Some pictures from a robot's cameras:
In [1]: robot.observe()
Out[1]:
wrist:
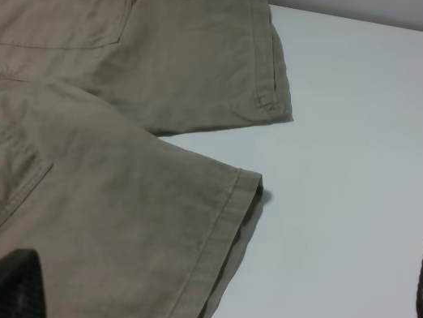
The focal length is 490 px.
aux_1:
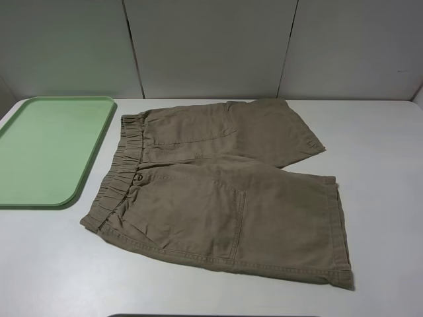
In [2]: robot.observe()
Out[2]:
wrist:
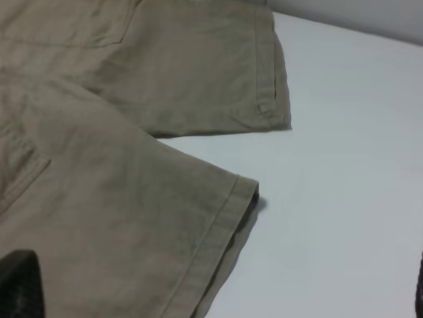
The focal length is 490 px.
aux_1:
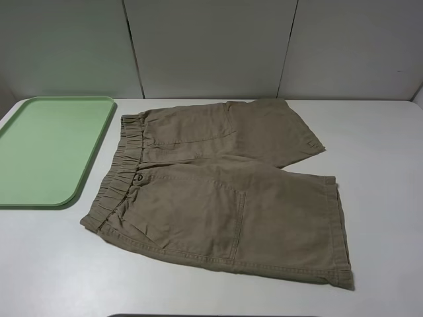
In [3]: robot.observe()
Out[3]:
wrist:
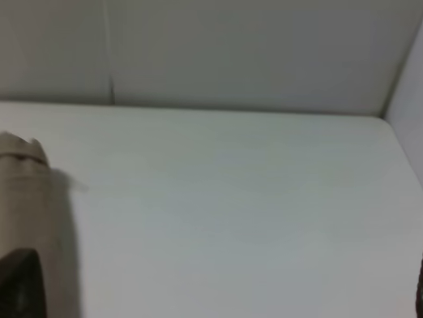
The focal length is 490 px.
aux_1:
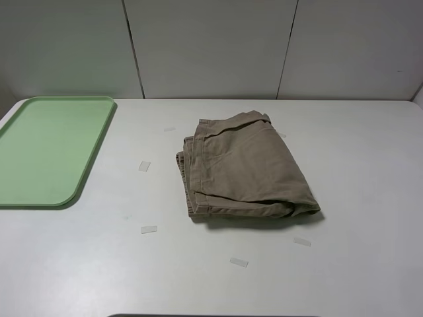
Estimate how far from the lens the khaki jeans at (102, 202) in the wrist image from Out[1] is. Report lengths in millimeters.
approximately 427 millimetres
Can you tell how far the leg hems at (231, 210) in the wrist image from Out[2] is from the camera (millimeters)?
approximately 433 millimetres
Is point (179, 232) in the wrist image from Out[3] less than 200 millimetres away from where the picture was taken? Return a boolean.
false
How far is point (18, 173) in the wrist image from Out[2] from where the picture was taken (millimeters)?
approximately 436 millimetres
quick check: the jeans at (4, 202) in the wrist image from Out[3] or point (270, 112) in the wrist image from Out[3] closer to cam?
the jeans at (4, 202) in the wrist image from Out[3]
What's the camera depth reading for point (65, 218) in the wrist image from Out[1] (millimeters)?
approximately 418 millimetres
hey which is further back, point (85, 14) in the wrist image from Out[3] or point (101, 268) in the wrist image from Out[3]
point (85, 14) in the wrist image from Out[3]
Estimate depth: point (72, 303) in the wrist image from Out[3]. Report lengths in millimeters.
approximately 460 millimetres
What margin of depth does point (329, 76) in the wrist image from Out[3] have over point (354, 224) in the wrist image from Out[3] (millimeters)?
approximately 130 millimetres
